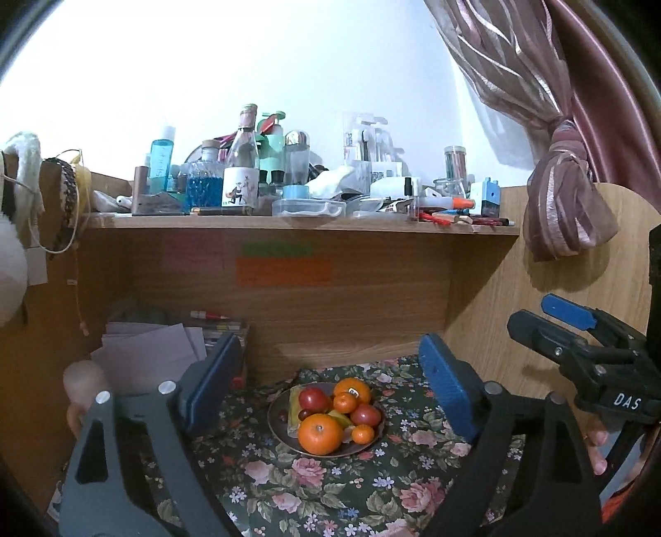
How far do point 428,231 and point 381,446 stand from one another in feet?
1.11

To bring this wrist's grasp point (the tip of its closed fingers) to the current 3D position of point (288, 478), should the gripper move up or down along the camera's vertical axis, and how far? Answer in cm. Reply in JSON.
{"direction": "down", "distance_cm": 25.0}

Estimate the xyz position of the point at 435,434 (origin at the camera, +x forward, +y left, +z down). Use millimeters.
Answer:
(330, -176, 283)

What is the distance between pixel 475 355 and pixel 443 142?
54.6 cm

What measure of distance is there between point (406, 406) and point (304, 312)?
0.29 m

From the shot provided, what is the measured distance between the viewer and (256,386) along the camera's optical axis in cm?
47.7

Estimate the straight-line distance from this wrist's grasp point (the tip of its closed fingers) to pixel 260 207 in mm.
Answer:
242

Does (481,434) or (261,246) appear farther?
(261,246)

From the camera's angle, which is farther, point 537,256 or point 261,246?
point 261,246

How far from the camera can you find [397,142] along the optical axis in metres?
0.55

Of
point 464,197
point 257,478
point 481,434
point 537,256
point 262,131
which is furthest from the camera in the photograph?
point 464,197

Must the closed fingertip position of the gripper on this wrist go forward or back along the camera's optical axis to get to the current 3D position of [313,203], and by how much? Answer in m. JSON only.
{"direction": "forward", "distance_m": 0.170}

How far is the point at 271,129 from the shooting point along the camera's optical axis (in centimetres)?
41.4

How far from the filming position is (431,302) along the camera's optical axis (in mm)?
616

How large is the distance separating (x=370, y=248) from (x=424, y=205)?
189mm

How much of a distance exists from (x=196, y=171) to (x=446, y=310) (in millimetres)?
648

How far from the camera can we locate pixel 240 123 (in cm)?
30.8

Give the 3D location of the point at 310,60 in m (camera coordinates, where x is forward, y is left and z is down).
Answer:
(0.462, 0.048, -0.499)

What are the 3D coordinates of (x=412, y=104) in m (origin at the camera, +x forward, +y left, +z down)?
(0.534, -0.211, -0.418)

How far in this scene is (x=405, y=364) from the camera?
22.81 inches

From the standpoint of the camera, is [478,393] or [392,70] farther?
[392,70]

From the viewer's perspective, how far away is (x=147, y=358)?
13.25 inches

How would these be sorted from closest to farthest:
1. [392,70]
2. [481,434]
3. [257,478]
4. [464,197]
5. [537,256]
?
[481,434], [257,478], [537,256], [464,197], [392,70]

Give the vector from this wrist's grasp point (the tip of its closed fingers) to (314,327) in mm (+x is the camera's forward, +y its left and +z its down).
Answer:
(431, 37, 103)

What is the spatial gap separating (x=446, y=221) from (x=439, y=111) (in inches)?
16.89

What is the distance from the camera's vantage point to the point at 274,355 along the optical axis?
0.55m

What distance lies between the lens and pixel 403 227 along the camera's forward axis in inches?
13.05
